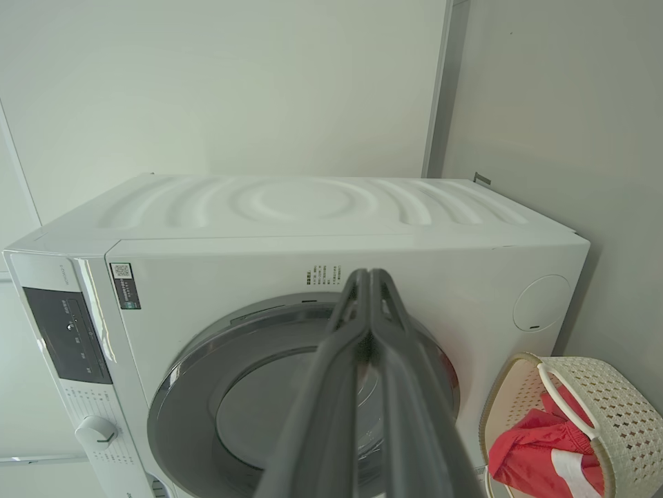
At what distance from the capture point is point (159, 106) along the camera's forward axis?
64.0 centimetres

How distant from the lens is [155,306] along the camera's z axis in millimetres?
324

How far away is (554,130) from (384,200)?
0.847 ft

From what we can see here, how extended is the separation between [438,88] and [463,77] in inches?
2.17

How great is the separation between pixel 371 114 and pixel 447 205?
0.350 m

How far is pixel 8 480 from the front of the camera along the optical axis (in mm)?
1003

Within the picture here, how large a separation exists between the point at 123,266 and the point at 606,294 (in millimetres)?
529

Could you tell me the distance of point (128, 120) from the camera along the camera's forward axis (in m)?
0.657

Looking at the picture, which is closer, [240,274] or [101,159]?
[240,274]

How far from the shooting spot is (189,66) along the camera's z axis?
2.036 ft

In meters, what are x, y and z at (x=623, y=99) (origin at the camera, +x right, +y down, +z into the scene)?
(0.330, -0.170, 0.351)

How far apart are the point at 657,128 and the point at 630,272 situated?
15.8cm

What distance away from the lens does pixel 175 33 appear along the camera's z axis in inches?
24.52

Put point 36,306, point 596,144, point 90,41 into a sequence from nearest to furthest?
point 36,306 → point 596,144 → point 90,41

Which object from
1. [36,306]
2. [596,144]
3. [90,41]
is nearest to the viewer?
[36,306]

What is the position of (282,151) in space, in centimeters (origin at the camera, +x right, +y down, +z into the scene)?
(-10.6, -20.8, 74.0)

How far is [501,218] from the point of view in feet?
1.401

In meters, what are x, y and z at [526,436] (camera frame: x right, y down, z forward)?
(0.250, 0.242, 0.415)

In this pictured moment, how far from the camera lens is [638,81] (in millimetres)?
332

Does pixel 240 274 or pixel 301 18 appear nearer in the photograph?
pixel 240 274

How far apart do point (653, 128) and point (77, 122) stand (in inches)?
34.99

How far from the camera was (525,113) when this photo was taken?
19.63 inches
